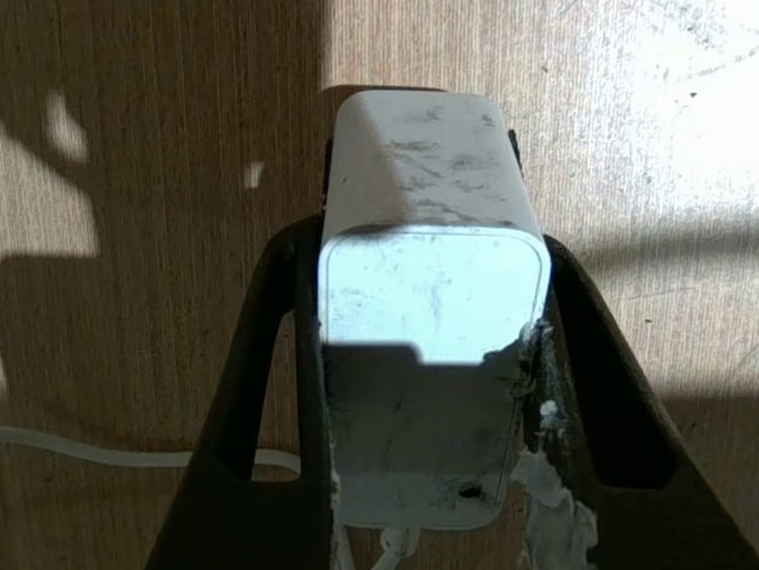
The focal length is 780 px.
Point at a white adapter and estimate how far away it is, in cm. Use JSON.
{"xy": [435, 258], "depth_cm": 9.7}
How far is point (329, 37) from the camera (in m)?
0.156
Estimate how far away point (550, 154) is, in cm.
16.0
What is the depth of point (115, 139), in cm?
16.5
